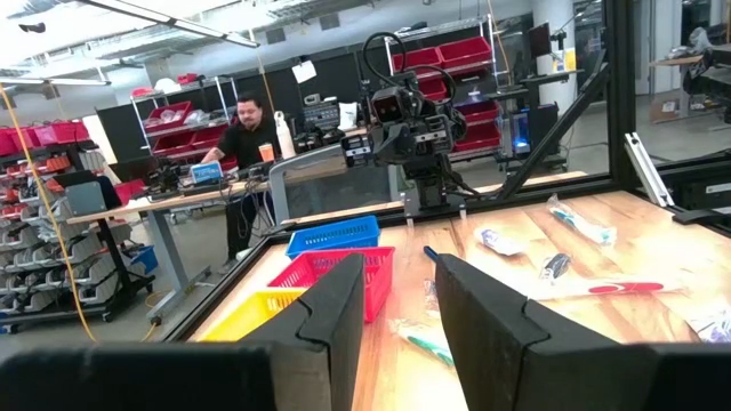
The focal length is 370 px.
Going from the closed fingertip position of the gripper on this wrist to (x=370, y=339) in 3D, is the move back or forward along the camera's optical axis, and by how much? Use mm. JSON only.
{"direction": "forward", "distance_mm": 311}

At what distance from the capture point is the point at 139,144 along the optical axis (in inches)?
189.86

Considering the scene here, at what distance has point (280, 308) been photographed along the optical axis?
46.4 centimetres

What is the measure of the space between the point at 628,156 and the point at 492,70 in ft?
12.427

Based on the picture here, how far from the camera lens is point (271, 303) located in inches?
18.37

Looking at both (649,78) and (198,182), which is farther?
(649,78)

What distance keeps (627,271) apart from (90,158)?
3076 millimetres

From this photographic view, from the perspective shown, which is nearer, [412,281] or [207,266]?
[412,281]

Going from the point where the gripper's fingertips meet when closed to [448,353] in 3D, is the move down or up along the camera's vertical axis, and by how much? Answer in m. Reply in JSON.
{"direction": "down", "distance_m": 0.124}

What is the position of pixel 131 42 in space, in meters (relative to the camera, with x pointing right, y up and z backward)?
(-2.722, 1.908, -4.209)

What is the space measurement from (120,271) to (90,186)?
81.1 cm

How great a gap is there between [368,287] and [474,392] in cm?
37.1

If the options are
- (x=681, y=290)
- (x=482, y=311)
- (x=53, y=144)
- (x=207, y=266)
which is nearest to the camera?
(x=482, y=311)

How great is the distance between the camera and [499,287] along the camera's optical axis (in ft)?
0.264

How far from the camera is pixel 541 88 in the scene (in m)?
3.689

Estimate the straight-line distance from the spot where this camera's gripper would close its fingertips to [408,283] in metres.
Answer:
0.429

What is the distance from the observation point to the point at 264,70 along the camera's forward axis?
14.784 ft

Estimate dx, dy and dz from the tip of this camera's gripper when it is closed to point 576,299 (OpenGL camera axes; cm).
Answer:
(22.2, -8.3, -30.2)

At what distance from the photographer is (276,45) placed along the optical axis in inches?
172.84

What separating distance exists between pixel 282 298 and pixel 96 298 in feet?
9.349

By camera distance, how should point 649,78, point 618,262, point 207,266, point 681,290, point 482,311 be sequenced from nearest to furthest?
point 482,311 < point 681,290 < point 618,262 < point 207,266 < point 649,78

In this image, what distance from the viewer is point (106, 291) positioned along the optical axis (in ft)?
8.736

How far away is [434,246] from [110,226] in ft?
9.670

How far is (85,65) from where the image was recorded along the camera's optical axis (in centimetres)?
423.6

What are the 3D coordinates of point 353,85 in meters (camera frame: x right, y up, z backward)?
(-0.188, 1.535, -4.587)

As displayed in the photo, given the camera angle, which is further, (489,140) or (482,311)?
(489,140)

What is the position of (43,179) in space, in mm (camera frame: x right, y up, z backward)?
(-2080, 185, -2345)
